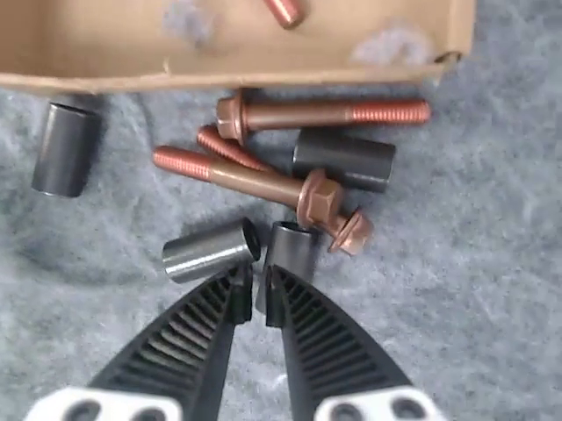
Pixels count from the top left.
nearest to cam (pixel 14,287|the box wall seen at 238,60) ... box wall seen at 238,60
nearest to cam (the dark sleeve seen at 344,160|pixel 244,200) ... dark sleeve seen at 344,160
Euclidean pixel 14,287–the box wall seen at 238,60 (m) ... 0.145
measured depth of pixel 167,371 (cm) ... 8.4
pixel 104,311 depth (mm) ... 176
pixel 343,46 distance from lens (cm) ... 14.6
